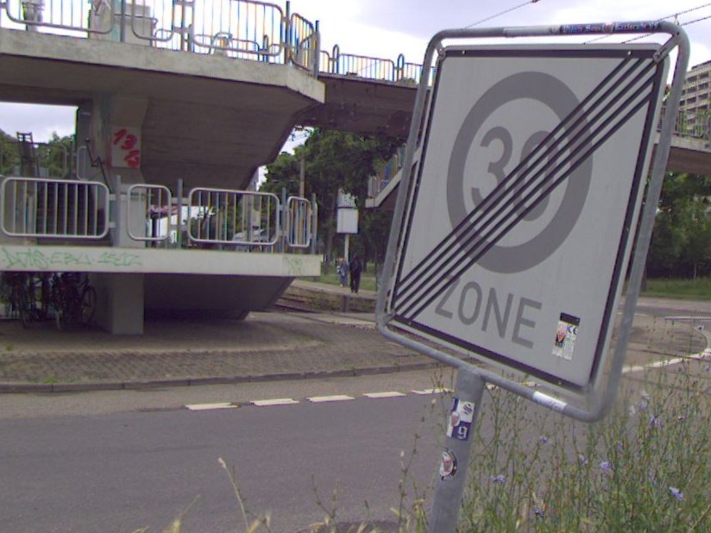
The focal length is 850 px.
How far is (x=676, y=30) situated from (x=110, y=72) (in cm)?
1235

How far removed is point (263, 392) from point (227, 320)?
25.2 feet

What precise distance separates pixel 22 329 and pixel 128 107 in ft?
13.2

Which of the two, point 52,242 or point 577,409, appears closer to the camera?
point 577,409

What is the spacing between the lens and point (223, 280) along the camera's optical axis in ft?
52.2

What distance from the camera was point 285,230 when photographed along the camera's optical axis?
15.8 metres

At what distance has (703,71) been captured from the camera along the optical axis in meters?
1.89

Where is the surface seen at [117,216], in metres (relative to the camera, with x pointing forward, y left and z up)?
(12.53, 3.47, 0.69)

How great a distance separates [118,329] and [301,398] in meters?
5.97

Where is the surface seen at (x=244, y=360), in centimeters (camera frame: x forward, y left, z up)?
(1138, 147, -121)

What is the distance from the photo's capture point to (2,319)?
15.6 metres

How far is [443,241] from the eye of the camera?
245 centimetres

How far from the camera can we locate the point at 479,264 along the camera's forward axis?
2.31m

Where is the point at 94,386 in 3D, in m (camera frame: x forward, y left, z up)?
(9.78, 2.96, -1.31)

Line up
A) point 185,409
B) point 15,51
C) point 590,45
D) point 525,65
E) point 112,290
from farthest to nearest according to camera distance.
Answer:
point 112,290
point 15,51
point 185,409
point 525,65
point 590,45

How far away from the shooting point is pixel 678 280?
7238cm

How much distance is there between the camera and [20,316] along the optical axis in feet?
51.2

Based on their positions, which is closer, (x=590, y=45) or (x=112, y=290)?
(x=590, y=45)

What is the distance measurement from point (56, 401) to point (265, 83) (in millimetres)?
6619

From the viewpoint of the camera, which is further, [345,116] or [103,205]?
[345,116]

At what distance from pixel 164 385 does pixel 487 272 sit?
26.7ft

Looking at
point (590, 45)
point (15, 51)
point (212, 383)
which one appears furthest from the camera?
point (15, 51)

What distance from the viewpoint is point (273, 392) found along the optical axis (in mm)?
9438
